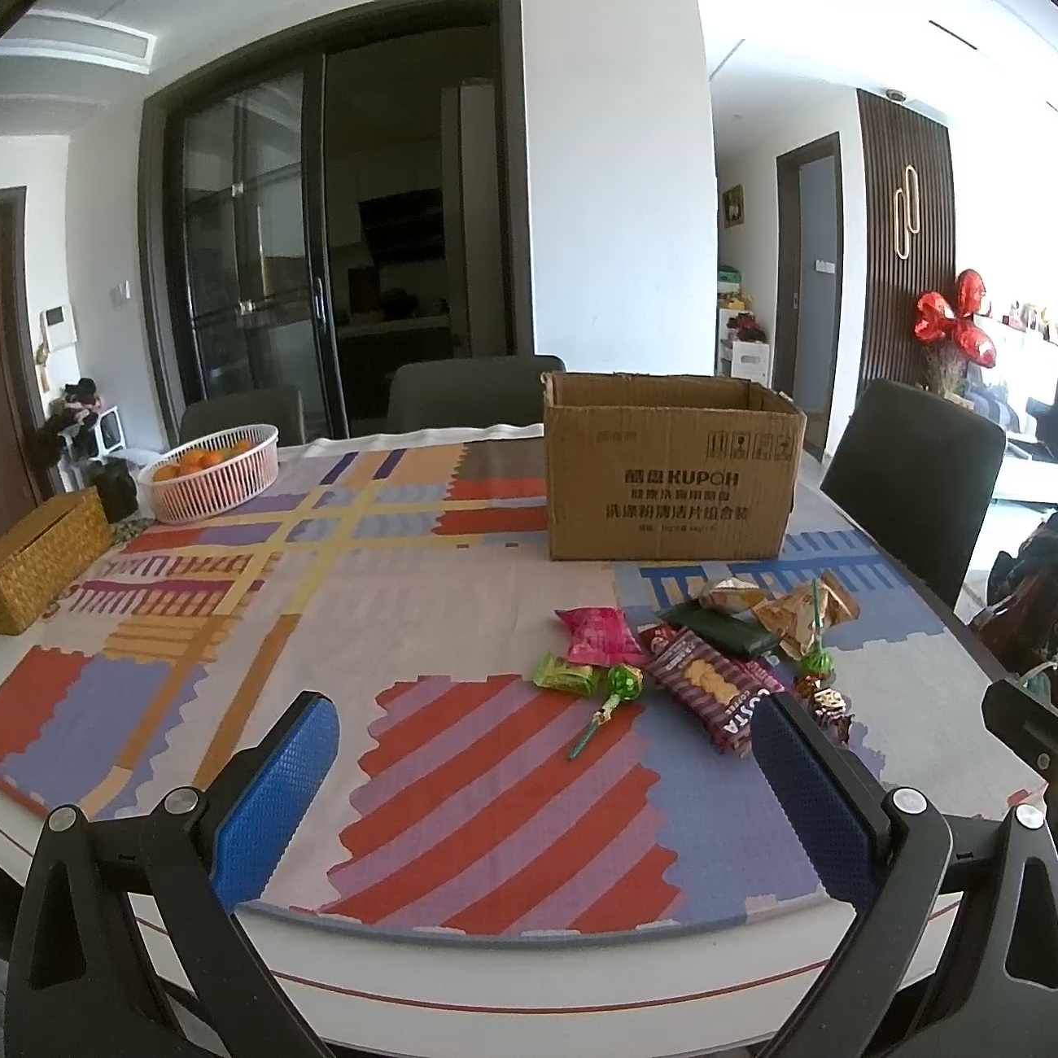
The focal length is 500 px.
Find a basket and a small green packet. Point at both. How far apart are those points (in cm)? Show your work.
Basket: at (213, 490), depth ≈ 59.3 cm
Small green packet: at (552, 674), depth ≈ 33.1 cm
Gap across the image ≈ 50.3 cm
Depth gap = 59.3 - 33.1 = 26.2 cm
Distance = √(gap across the image² + depth gap²) = √(50.3² + 26.2²) = 56.7 cm
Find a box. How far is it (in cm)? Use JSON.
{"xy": [665, 468], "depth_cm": 41.3}
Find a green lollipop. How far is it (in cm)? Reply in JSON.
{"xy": [624, 681], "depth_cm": 30.7}
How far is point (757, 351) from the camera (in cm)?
328.9
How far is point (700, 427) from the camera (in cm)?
39.2
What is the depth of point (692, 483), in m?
0.420
